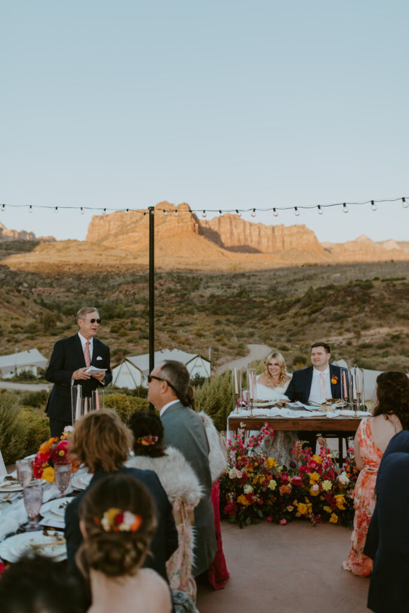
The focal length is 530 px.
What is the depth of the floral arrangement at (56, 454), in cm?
229.1
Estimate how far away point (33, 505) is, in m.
1.967
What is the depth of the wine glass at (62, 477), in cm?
224.6
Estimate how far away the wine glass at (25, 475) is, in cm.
216.1
